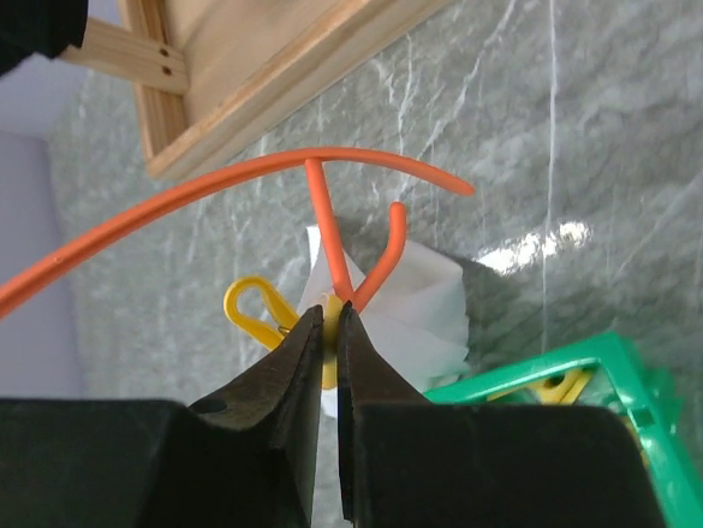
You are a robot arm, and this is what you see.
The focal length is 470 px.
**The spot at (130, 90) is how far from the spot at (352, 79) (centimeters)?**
Close to 35.8cm.

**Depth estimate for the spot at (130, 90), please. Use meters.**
It's 0.585m away.

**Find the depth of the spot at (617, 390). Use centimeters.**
The spot at (617, 390) sits about 19.0cm away.

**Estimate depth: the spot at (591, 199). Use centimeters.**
About 26.8cm.

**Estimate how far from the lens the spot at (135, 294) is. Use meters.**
Close to 0.582m.

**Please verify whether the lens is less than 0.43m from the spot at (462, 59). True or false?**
true

